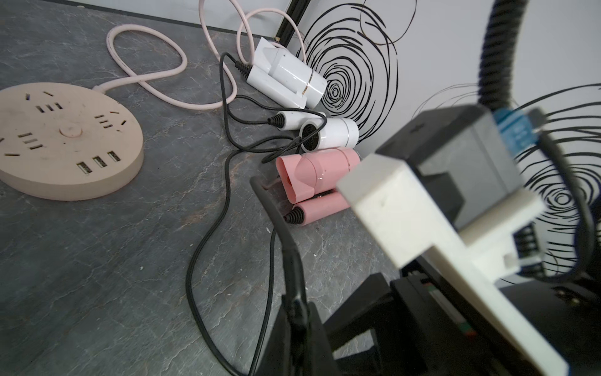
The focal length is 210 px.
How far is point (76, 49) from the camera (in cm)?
26.0
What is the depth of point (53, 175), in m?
0.17
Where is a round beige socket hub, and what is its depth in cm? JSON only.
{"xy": [72, 141], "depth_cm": 19.1}
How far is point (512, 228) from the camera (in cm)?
6.2
